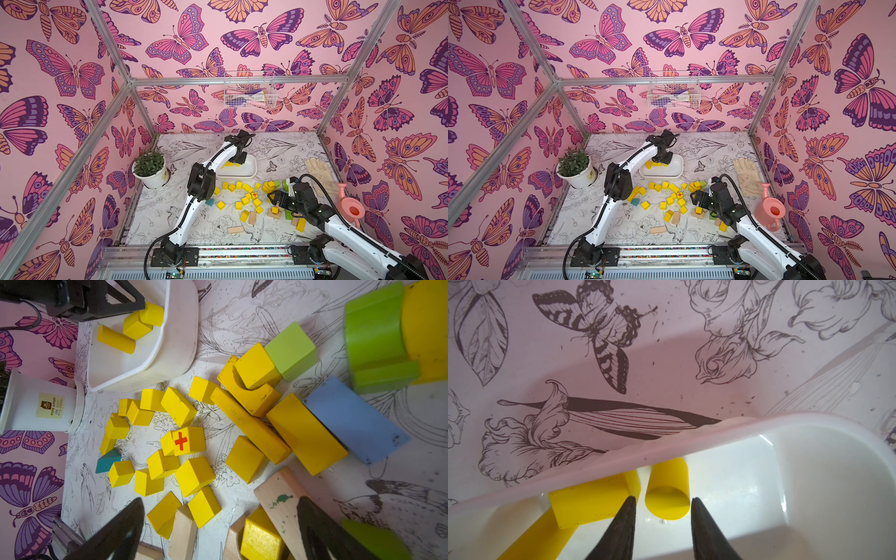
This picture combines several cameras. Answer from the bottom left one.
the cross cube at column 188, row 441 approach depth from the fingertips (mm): 90
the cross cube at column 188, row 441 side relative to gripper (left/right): left
